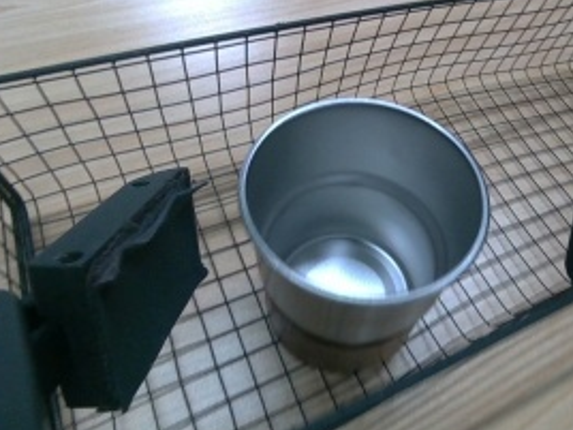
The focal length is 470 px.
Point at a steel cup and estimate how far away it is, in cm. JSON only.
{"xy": [364, 223], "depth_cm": 21.6}
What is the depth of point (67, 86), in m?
0.262
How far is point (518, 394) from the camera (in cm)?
20.2
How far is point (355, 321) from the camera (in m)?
0.140
